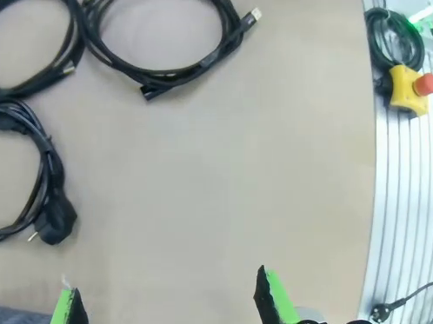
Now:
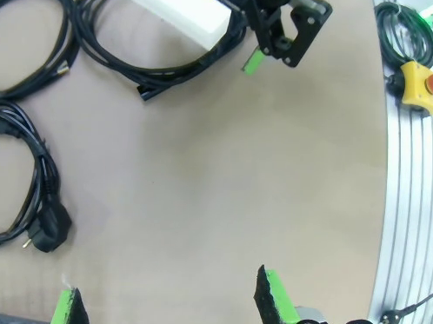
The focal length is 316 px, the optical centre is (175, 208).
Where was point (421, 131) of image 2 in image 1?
[408, 131]
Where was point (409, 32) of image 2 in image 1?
[397, 37]
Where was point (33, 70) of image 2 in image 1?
[39, 69]
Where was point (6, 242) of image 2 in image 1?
[11, 236]
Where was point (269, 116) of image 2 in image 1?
[264, 117]
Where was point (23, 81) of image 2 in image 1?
[29, 79]
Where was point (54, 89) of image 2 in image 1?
[60, 88]
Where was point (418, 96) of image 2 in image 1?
[406, 98]
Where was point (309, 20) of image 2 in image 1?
moved
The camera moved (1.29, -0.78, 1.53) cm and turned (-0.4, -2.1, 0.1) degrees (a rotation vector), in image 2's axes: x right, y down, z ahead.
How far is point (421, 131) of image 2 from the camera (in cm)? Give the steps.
Match in image 1: (408, 131)
Lens distortion: too large to triangulate
Depth by eye ≈ 43.3 cm
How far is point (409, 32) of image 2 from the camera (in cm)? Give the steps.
Match in image 1: (397, 37)
Lens distortion: too large to triangulate
Depth by eye ≈ 41.8 cm
